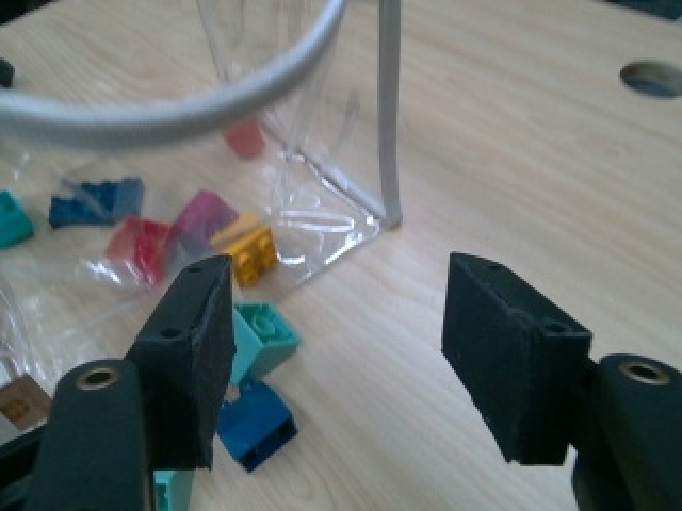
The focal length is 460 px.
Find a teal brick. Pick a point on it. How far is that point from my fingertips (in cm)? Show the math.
Where the fingertips would meet: pixel (336, 282), depth ~ 11.2 cm
Teal brick: pixel (267, 341), depth ~ 24.4 cm
Forward = object depth - fingertip depth = 24.4 - 11.2 = 13.2 cm
Right of the fingertips ~ -2.6 cm
Down from the fingertips ~ 3.9 cm
Straight-line distance = sqrt(forward**2 + right**2 + down**2) = sqrt(13.2**2 + (-2.6)**2 + 3.9**2) = 14.0 cm
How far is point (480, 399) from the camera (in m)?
0.09
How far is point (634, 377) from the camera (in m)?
0.06
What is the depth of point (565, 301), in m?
0.26
